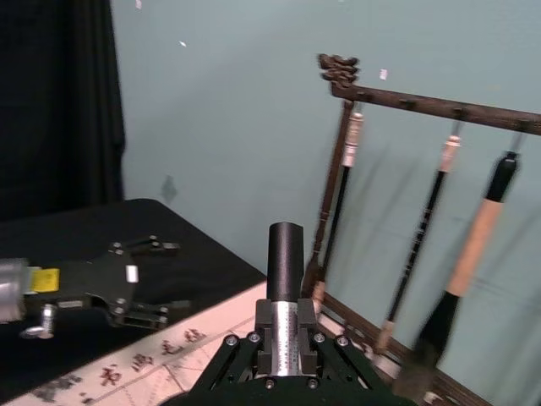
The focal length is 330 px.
viewer distance to the spot at pixel x=442, y=62 - 35.5 centimeters
farthest of the spot at pixel x=359, y=293 and the spot at pixel x=15, y=43 - the spot at pixel x=15, y=43
the spot at pixel x=426, y=52 distance to camera - 36.4 centimeters
farther from viewpoint the spot at pixel x=17, y=96 vs the spot at pixel x=196, y=47 - the spot at pixel x=17, y=96
range to the spot at pixel x=345, y=257 - 49.0 centimeters
